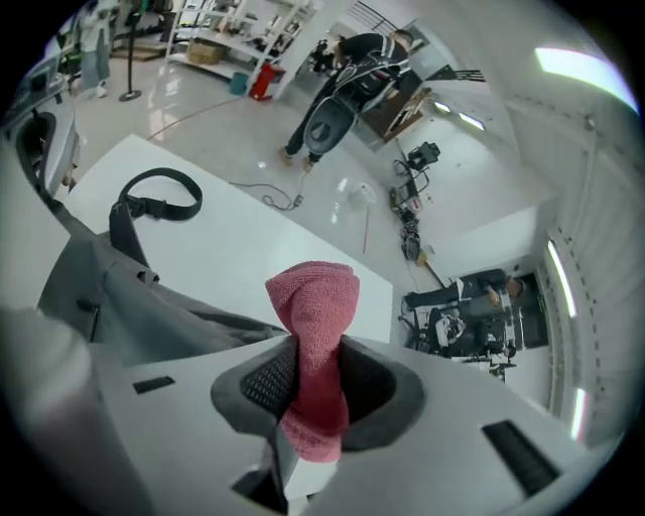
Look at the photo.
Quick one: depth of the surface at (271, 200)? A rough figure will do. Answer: ~1.2 metres
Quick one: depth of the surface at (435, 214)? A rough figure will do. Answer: ~2.5 metres
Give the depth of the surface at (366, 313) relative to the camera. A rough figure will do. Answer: ~0.4 metres
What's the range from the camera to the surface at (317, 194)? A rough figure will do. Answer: ~1.6 metres
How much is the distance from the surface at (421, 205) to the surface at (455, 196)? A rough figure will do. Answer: ~0.7 metres
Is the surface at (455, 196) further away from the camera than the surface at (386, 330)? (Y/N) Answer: Y
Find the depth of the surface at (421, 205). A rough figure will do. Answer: ~2.7 metres
